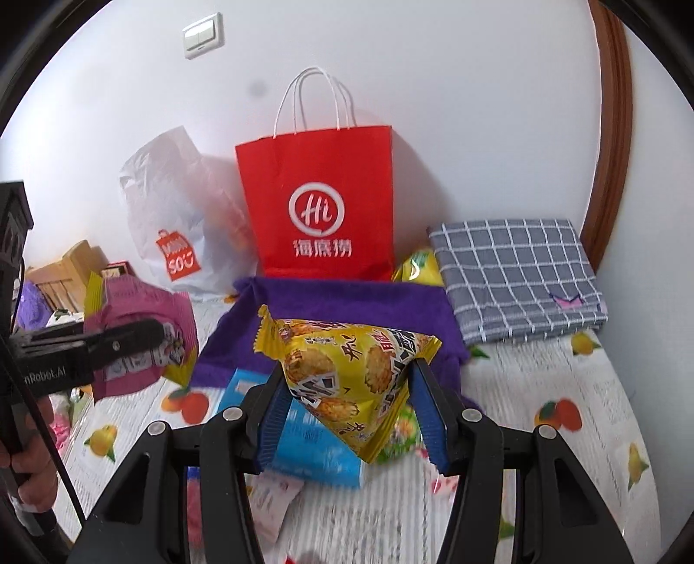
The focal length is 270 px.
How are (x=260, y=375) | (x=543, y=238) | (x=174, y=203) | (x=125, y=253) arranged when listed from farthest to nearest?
(x=125, y=253) → (x=543, y=238) → (x=174, y=203) → (x=260, y=375)

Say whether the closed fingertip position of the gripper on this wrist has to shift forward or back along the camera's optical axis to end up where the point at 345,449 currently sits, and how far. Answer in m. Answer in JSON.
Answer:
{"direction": "forward", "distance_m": 0.067}

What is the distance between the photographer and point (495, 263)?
16.00 inches

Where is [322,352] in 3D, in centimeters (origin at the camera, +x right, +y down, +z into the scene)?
(-1.1, 2.1, 9.5)

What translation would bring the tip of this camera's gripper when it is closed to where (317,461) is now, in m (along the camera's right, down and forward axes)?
(-0.030, 0.101, 0.060)

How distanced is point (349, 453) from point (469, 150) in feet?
1.548

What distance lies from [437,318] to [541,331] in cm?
16.5

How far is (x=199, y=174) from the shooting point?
0.353m

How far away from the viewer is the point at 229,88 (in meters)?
0.333

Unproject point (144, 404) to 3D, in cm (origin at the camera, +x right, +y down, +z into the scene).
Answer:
(-30.4, 15.9, 27.8)

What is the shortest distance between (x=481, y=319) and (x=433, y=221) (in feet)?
0.727

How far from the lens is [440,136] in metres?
0.377

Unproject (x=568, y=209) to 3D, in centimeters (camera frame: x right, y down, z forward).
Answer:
(45.7, -18.1, 40.6)

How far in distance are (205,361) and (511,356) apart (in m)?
0.416

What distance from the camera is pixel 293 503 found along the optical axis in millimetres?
198

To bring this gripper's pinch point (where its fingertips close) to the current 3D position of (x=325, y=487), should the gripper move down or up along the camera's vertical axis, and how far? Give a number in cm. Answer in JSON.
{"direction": "down", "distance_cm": 15.3}

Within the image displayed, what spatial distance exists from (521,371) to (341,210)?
33.9 centimetres

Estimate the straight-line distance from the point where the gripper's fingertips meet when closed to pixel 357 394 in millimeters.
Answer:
32

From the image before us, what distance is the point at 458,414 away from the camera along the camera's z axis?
0.233 feet

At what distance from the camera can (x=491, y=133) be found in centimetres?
35.6

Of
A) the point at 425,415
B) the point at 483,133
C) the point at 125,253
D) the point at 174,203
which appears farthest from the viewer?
the point at 125,253

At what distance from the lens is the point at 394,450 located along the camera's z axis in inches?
9.06

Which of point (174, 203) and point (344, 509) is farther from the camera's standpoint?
point (174, 203)

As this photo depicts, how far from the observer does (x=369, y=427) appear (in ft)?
0.348

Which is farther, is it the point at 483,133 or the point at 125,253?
the point at 125,253

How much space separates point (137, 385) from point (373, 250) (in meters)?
0.354

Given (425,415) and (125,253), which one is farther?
(125,253)
